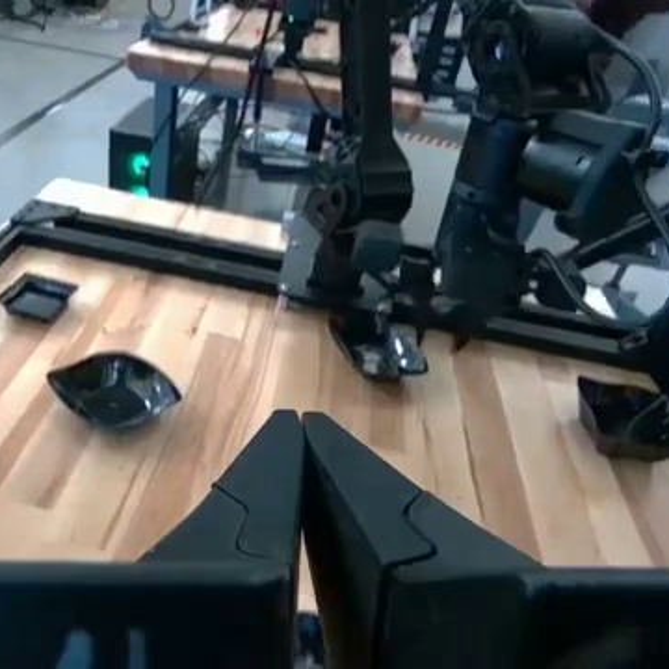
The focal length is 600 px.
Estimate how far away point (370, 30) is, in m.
0.56
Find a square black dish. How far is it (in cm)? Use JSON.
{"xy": [36, 296], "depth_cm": 61.3}
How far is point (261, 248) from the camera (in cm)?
73.6
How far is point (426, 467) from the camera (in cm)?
50.3
